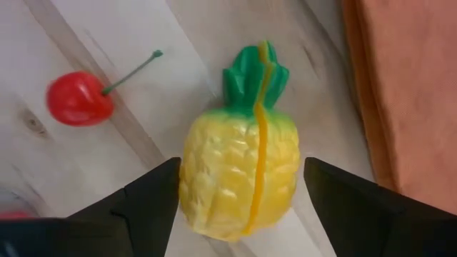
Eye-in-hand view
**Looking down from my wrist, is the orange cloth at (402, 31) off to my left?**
no

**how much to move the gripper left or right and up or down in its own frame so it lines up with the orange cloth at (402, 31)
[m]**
The in-plane displacement from the gripper axis to the orange cloth at (402, 31) amounts to 0.060 meters right and 0.060 meters up.

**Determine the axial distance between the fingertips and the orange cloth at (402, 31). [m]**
About 0.006 meters.

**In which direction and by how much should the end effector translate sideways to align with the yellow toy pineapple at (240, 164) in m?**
Roughly 0.006 meters left for the yellow toy pineapple at (240, 164).

